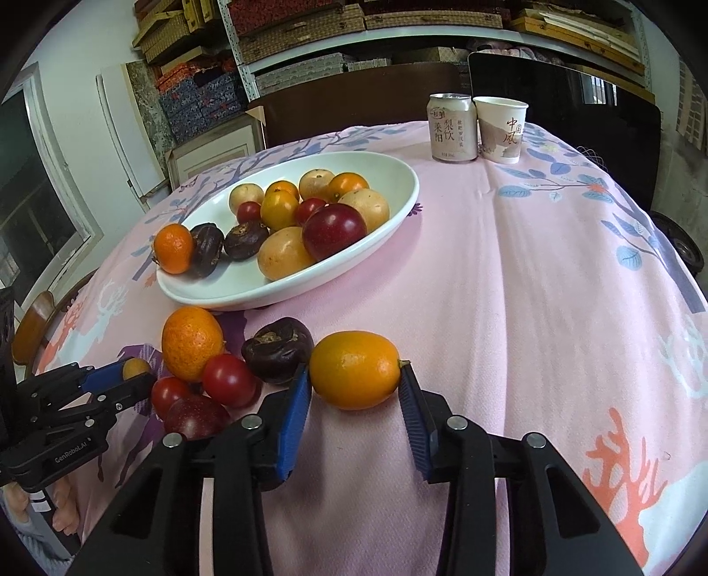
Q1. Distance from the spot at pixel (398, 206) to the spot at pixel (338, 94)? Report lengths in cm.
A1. ~99.1 centimetres.

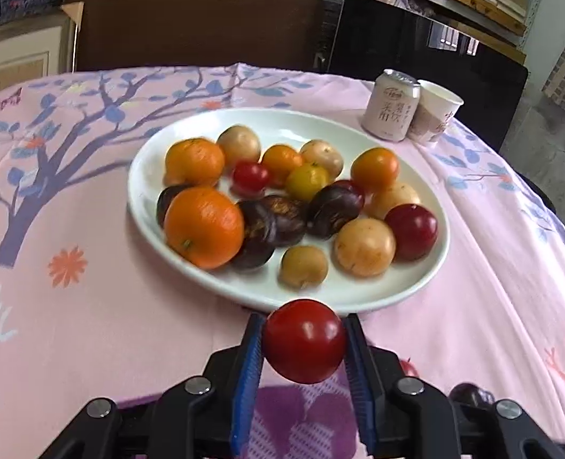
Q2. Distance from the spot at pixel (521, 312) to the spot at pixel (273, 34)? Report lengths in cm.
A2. ~107.0 centimetres.

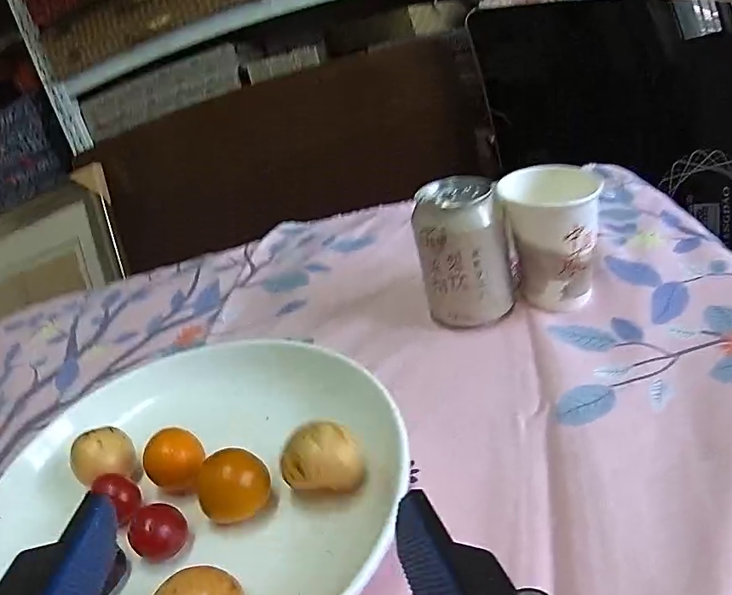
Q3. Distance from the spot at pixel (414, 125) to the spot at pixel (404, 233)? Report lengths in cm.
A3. ~62.0 centimetres.

